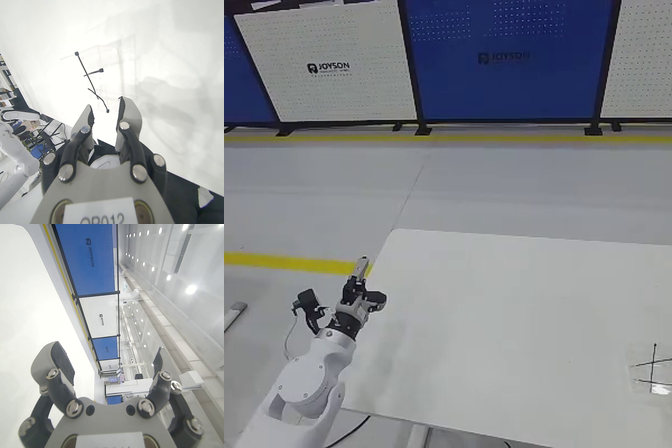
Weighing point (90, 82) against point (130, 155) for camera distance, the nearer is point (130, 155).
Weighing point (149, 71) against point (90, 122) for camera distance, the nearer is point (90, 122).
Weighing point (218, 149) against point (192, 15) for camera distance, the nearer is point (192, 15).
Point (177, 28) sits 98 millimetres from the camera.
The distance of point (177, 28) from point (218, 149) is about 152 millimetres.
Between point (90, 122) and point (130, 155), the distance is 55 millimetres.
